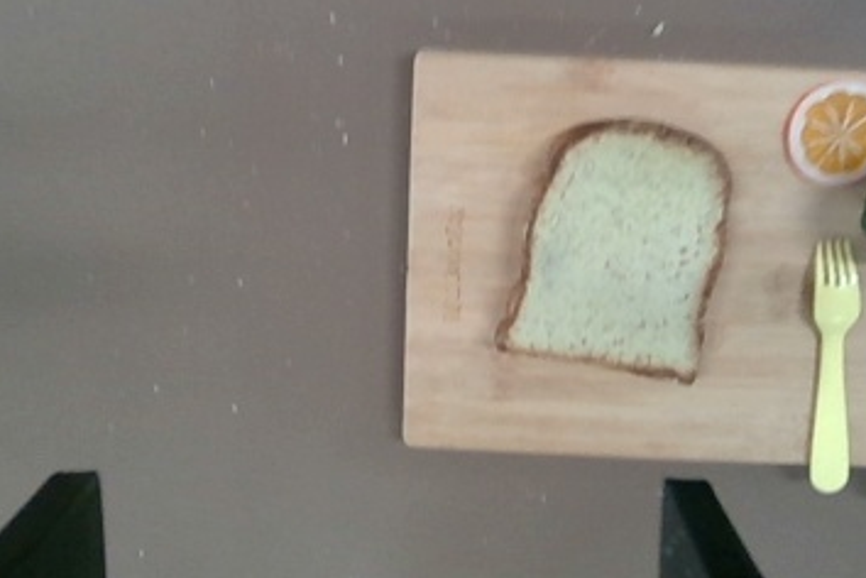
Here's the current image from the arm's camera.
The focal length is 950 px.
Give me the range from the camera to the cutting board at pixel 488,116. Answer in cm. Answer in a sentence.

From the viewpoint of this photo, the cutting board at pixel 488,116 is 52.1 cm away.

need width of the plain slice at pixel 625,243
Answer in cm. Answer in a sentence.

The true width of the plain slice at pixel 625,243 is 10.7 cm.

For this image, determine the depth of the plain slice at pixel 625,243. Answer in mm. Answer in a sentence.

The camera sees the plain slice at pixel 625,243 at a depth of 521 mm.

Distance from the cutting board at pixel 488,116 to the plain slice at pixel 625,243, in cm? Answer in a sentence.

The Euclidean distance from the plain slice at pixel 625,243 to the cutting board at pixel 488,116 measures 10.3 cm.

